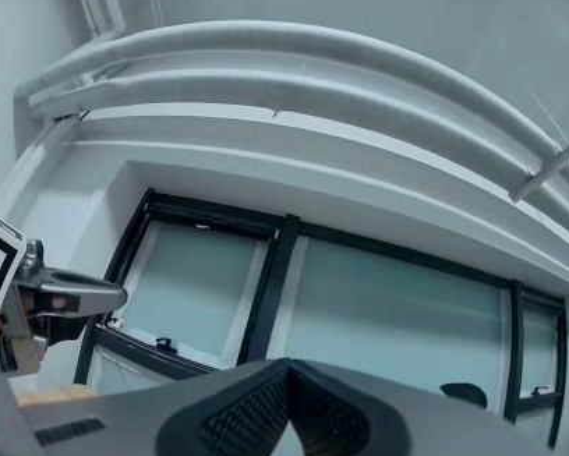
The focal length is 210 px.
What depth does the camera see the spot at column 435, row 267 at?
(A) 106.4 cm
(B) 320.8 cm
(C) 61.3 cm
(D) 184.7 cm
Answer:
A
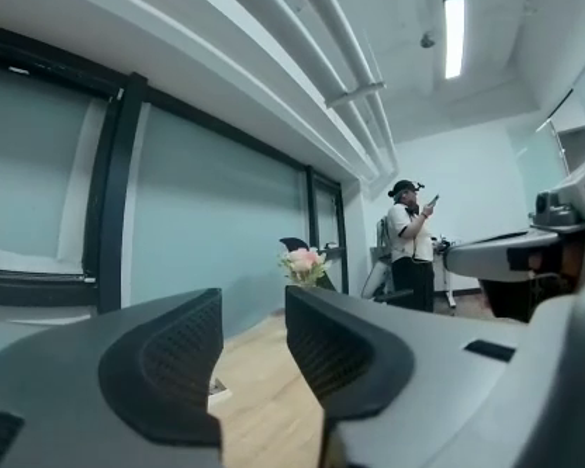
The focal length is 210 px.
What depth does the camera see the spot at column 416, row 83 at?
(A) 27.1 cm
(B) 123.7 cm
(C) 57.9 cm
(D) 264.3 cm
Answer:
D
